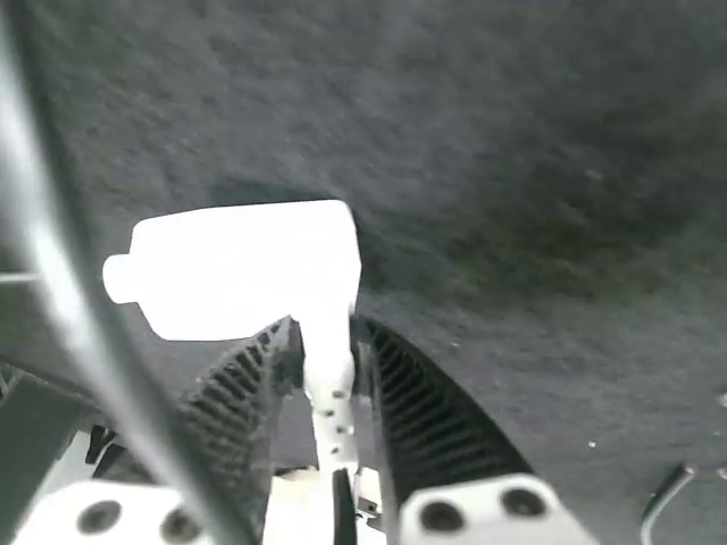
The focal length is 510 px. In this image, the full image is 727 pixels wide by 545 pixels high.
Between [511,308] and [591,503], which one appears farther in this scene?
[591,503]

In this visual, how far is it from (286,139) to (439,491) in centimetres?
6.8

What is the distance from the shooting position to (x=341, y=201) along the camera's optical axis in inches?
4.38

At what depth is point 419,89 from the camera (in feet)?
0.29

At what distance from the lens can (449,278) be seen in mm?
123

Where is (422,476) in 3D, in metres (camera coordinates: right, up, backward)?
(0.011, -0.034, -0.085)

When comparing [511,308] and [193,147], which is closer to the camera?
[193,147]

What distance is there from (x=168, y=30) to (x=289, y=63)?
21mm

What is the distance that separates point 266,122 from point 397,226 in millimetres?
35

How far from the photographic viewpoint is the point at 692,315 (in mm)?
119

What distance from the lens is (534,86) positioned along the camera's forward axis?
0.276 feet

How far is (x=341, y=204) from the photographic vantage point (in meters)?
0.11

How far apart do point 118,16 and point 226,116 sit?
0.077 feet

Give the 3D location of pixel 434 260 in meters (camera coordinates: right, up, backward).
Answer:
(0.018, 0.001, -0.120)

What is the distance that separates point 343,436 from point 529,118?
8.8 cm

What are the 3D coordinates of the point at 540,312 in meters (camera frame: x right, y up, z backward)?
(0.045, -0.012, -0.127)

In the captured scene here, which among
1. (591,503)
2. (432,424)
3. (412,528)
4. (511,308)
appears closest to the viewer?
(412,528)

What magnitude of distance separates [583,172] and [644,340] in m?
0.06

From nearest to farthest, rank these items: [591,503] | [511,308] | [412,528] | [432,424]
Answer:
[412,528] → [432,424] → [511,308] → [591,503]

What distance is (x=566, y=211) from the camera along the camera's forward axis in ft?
0.34

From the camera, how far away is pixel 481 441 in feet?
0.30

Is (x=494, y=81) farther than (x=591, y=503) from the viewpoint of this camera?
No

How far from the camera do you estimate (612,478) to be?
0.631 ft
